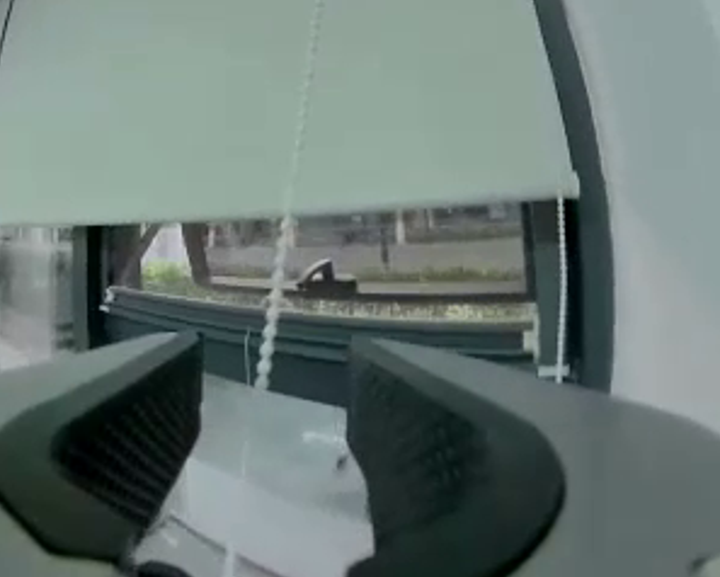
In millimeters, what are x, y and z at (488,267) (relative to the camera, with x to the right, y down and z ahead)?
(151, -20, 442)

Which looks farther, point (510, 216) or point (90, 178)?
point (90, 178)

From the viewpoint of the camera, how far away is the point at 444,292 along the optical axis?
1.532 feet

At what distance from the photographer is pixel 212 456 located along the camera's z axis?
2.514ft

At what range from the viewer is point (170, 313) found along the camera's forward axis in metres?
0.622

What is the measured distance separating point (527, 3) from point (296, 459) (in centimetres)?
76.8

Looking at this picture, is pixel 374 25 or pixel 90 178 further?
pixel 90 178

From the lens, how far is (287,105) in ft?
1.397

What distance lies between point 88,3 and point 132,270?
0.698 m

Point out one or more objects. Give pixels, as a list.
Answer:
- chain (277, 275)

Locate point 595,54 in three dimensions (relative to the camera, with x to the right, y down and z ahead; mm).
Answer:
(251, -209, 300)

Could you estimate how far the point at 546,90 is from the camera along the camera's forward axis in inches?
13.26

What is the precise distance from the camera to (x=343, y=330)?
19.99 inches

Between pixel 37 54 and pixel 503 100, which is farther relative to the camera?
pixel 37 54

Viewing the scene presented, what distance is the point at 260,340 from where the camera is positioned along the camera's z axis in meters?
0.557

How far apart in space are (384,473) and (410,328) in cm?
37.0

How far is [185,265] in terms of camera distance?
2.042ft

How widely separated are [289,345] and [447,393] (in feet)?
1.555
